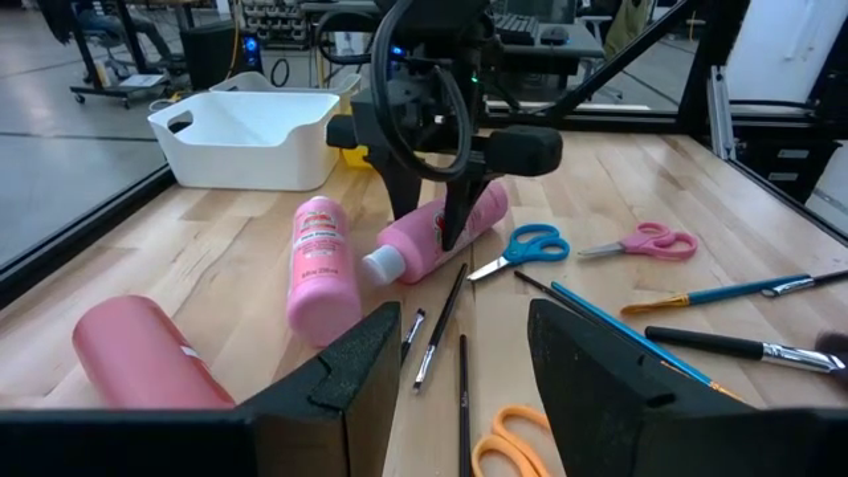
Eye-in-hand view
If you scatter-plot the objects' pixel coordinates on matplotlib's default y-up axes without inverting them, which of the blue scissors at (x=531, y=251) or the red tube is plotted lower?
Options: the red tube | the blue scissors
the blue scissors
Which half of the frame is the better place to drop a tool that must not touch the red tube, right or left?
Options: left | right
right
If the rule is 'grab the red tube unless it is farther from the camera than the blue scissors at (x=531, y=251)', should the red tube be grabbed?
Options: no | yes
yes
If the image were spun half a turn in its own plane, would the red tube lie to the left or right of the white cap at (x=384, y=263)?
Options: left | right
right
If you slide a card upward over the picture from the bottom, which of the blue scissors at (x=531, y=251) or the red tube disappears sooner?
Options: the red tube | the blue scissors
the red tube
